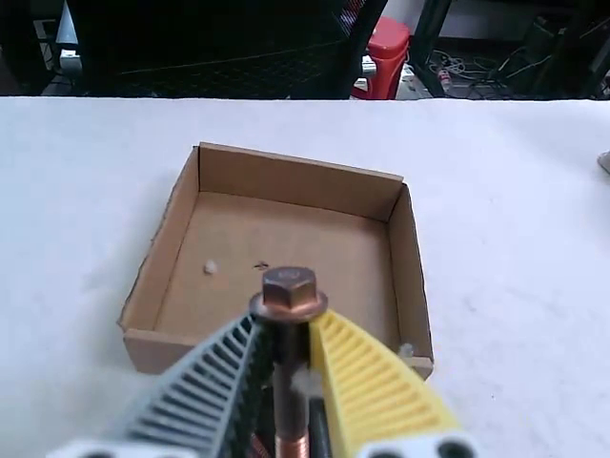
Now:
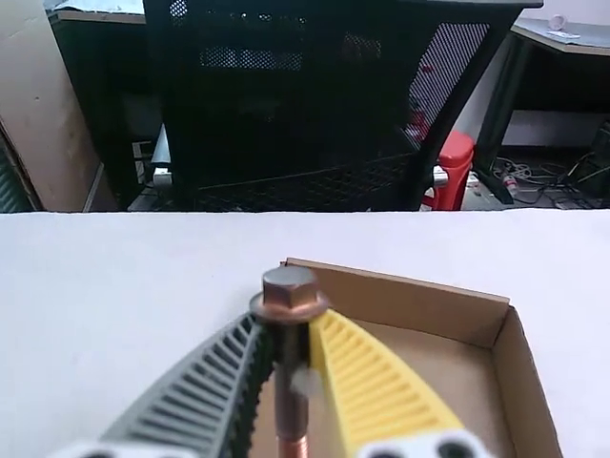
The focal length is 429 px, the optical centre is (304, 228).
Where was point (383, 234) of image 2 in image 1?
[302, 122]
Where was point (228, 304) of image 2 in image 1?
[142, 187]
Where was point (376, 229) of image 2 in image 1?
[296, 117]
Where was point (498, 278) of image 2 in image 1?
[406, 163]
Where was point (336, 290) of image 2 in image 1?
[249, 172]
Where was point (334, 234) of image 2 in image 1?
[252, 121]
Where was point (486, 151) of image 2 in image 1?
[423, 42]
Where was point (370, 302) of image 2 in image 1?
[281, 184]
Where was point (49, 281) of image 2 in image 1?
out of view
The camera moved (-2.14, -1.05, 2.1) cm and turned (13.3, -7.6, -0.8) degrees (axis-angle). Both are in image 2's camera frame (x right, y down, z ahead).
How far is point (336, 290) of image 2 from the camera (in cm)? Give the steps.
Same point in image 1: (249, 172)
Lens distortion: small
With the camera's turn undone = (249, 172) rotated by (-13.3, 7.6, 0.8) degrees = (307, 272)
Disparity in x = 307 - 336 = -29 px
Pixels from centre = 307 - 304 = 3 px
Depth = (focal length · move right - pixels from centre · move ahead) / disparity = (429 · (-2.14) - 3 · 2.1) / (-29) = (-918.06 - 6.3) / (-29) = -924.36 / (-29) = 31.9 cm
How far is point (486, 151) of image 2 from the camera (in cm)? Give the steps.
Same point in image 1: (423, 42)
Lens distortion: small
With the camera's turn undone = (423, 42) rotated by (-13.3, 7.6, 0.8) degrees = (478, 148)
Disparity in x = 478 - 486 = -8 px, too small to triangulate
Depth by eye ≈ 184.1 cm
